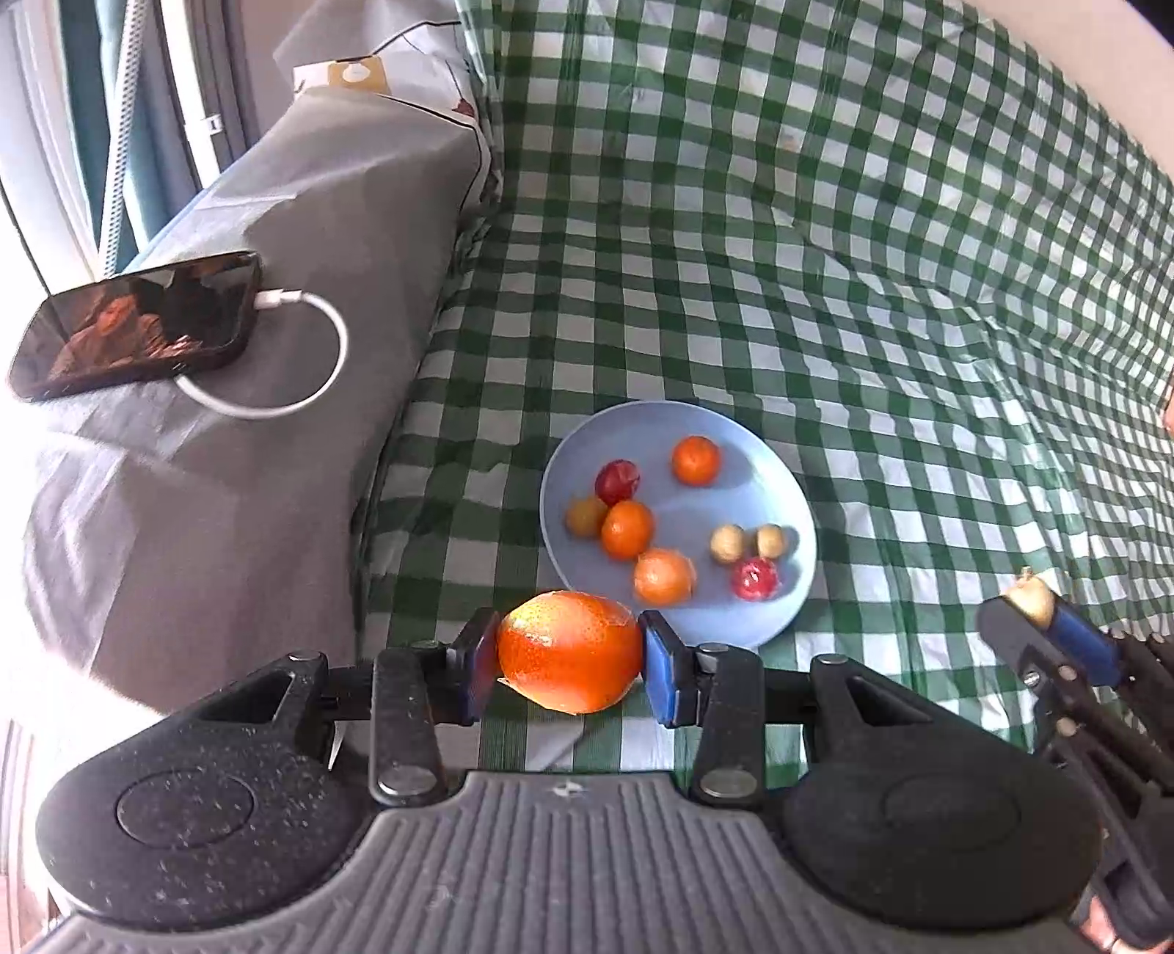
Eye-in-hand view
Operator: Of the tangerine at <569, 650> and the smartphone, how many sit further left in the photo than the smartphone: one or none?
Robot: none
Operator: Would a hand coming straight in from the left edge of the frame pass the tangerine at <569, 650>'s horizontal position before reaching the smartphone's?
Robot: no
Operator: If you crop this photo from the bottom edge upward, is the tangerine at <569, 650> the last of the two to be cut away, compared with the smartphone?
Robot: no
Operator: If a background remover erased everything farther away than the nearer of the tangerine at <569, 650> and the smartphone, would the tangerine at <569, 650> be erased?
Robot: no
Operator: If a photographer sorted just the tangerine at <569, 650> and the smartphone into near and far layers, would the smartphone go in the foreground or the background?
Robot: the background
